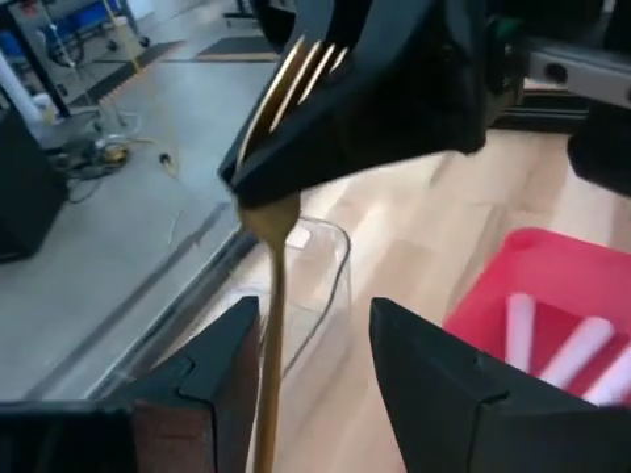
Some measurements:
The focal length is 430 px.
Question: Length of the straight line joining the surface at [17, 308] and the surface at [383, 76] (m)?
Answer: The straight-line distance between the surface at [17, 308] and the surface at [383, 76] is 2.183 metres.

Question: Length of the straight line joining the surface at [63, 41] and the surface at [512, 82] (m)?
Answer: The straight-line distance between the surface at [63, 41] and the surface at [512, 82] is 4.223 metres.

Question: Length of the straight line joining the surface at [335, 62] and the surface at [122, 25] (m)?
Answer: The straight-line distance between the surface at [335, 62] and the surface at [122, 25] is 5.406 metres.

Question: What is the distance between the camera and the surface at [335, 62] (m)?
Answer: Seen from the camera, the surface at [335, 62] lies at a depth of 0.138 metres.

